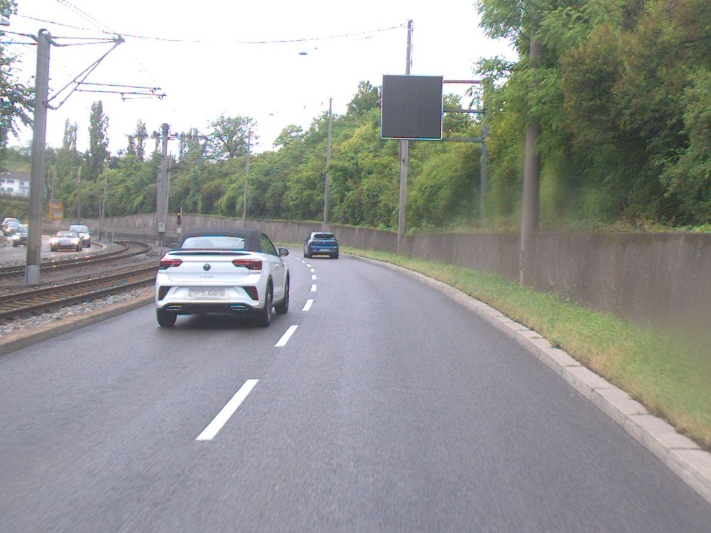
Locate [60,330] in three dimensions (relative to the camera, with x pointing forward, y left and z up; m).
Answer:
(14.80, 4.19, -0.87)

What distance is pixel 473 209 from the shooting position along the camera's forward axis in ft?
137

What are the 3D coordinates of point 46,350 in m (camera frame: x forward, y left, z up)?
(13.22, 3.91, -1.01)

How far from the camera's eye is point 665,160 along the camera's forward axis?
14255mm

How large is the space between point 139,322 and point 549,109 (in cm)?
937

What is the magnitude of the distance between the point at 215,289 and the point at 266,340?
106 centimetres

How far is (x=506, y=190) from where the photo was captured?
3404cm

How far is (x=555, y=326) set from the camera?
13510 millimetres

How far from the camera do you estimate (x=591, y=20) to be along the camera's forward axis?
773 inches

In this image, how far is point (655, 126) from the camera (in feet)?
50.4

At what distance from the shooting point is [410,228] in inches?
2176

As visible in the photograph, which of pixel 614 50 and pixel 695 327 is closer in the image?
pixel 695 327

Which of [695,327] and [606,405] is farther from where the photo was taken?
[695,327]

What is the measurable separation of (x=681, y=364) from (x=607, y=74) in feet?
28.1

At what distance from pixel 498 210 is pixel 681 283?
894 inches

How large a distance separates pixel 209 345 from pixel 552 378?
515 centimetres

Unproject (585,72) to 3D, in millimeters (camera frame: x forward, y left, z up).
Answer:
(16436, -3835, 3099)

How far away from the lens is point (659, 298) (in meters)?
12.5

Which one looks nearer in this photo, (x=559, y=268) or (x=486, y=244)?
(x=559, y=268)

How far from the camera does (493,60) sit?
81.2 feet

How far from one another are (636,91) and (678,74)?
68 cm

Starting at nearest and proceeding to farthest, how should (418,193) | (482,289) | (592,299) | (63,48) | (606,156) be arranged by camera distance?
(592,299)
(606,156)
(482,289)
(63,48)
(418,193)

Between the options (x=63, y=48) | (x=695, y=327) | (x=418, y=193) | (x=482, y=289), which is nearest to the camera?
(x=695, y=327)
